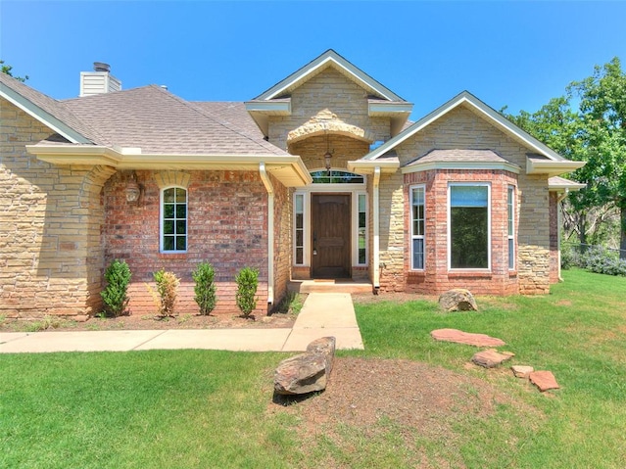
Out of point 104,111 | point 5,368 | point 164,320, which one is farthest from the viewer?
point 104,111

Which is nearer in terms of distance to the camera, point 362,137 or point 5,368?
point 5,368

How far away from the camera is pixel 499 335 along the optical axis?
5894 millimetres

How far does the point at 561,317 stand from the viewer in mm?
7033

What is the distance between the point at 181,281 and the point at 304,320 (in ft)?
8.79

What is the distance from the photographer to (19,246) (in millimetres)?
7004

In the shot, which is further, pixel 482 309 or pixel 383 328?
pixel 482 309

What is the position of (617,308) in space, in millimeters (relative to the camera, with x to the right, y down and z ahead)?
(6351, 1551, 7823)

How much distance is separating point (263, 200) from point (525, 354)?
17.3ft

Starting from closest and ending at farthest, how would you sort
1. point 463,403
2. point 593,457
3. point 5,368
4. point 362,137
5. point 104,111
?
point 593,457 → point 463,403 → point 5,368 → point 104,111 → point 362,137

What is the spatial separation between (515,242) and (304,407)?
838 centimetres

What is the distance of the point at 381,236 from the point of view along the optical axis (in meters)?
9.97

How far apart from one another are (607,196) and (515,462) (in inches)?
790

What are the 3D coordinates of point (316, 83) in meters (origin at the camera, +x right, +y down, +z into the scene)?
(0.11, -4.34, 10.81)

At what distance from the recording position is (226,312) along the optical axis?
303 inches

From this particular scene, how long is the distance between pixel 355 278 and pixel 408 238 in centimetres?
238

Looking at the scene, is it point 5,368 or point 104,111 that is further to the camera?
point 104,111

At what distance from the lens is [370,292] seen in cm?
995

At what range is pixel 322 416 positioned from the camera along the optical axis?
10.9 ft

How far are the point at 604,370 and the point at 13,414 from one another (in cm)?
637

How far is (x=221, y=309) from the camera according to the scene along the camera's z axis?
7.68 meters

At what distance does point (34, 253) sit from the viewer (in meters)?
7.04

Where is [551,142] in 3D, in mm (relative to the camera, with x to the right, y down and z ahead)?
(12998, -5029, 20497)
